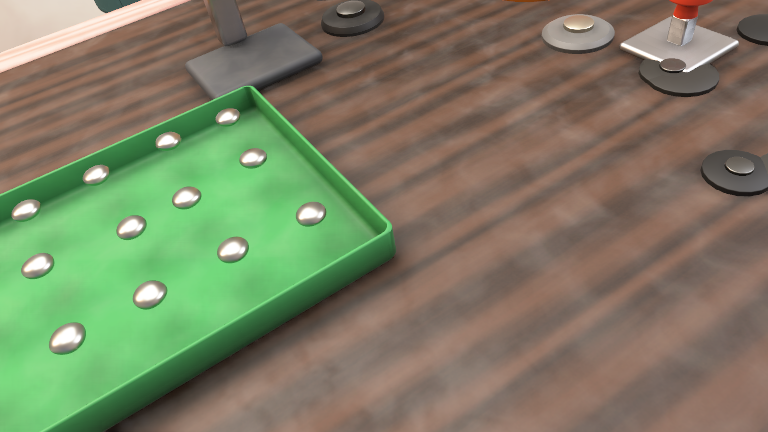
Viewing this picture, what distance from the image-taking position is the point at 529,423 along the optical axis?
370 millimetres

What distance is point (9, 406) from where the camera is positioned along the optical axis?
428mm

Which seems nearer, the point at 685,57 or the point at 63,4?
the point at 685,57

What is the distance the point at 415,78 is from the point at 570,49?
0.601 ft

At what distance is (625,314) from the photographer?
0.416 m

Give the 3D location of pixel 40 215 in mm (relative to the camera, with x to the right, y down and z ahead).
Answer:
(-352, -1, 584)

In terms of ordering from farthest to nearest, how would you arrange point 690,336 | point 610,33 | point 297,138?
point 610,33, point 297,138, point 690,336

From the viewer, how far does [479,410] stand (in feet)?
1.249

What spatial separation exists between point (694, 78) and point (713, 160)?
0.130 m

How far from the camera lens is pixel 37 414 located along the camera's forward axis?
0.420 meters

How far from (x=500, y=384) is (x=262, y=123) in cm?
40.1

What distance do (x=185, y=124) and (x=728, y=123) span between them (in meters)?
0.557

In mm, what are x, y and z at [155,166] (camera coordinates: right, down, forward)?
(-247, -54, 617)

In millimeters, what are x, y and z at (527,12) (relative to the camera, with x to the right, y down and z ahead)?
(189, -268, 751)

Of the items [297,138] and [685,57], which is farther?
[685,57]

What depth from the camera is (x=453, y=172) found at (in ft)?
1.805

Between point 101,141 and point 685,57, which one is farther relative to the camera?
point 101,141

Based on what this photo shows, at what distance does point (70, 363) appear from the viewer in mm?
448

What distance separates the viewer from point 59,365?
1.472 feet

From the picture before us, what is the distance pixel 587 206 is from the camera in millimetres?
496

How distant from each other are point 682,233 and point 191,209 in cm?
44.1

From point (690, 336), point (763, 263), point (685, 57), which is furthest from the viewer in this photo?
point (685, 57)

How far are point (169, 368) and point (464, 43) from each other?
517mm
